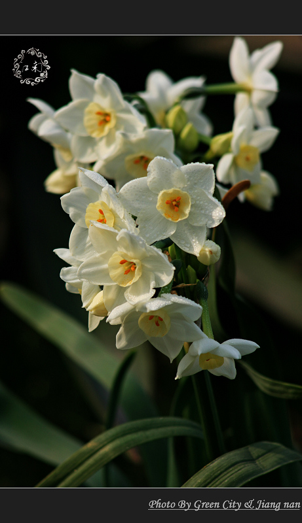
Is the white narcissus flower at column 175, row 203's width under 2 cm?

no

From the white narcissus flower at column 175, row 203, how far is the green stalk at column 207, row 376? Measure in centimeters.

6.7

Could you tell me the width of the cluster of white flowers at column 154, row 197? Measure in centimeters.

8.0

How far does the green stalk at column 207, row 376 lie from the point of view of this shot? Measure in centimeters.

22.3

